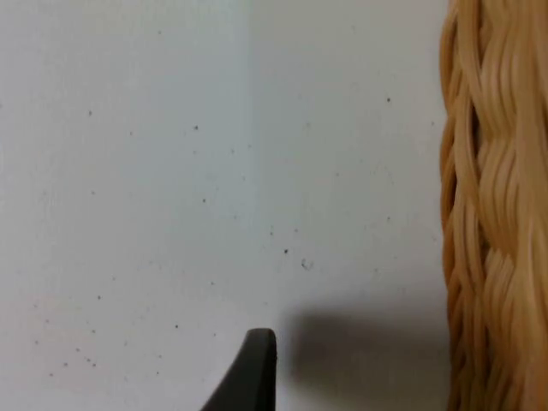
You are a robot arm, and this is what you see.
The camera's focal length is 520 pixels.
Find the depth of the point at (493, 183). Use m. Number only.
0.11
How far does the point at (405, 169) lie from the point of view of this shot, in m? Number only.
0.13
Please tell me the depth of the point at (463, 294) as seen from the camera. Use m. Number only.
0.13
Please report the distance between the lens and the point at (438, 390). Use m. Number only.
0.14
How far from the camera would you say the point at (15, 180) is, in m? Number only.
0.11
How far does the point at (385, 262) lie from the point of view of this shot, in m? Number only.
0.13
